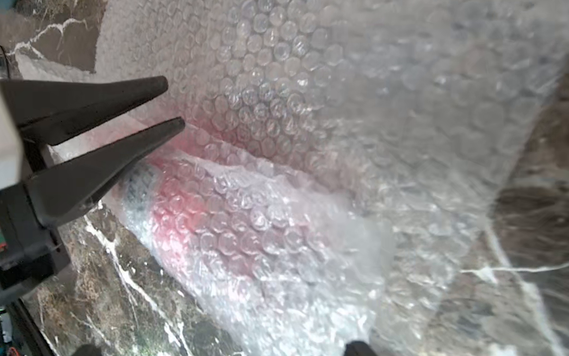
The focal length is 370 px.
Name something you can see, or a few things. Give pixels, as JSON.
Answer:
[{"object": "film", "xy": [198, 203]}]

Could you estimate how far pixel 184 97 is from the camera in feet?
0.791

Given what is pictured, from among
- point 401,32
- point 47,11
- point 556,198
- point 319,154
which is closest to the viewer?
point 556,198

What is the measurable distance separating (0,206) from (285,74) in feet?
0.478

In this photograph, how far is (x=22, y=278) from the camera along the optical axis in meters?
0.140

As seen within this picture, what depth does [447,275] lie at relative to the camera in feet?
0.522

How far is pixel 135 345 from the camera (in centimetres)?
29.0

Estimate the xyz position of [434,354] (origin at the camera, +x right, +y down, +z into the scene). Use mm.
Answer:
(58, 65, 164)

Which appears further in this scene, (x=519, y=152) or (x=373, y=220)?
(x=373, y=220)

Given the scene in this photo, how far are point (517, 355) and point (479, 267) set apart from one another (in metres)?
0.029

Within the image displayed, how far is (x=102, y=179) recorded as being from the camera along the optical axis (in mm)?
154

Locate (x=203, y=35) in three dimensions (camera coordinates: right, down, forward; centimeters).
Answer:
(-5.4, -8.7, 22.9)

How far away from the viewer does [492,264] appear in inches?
5.94

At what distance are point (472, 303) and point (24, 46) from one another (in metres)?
0.522

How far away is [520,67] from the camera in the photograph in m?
0.142

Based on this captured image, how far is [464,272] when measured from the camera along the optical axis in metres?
0.156

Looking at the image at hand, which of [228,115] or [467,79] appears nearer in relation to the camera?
[467,79]

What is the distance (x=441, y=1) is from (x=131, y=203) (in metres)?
0.172
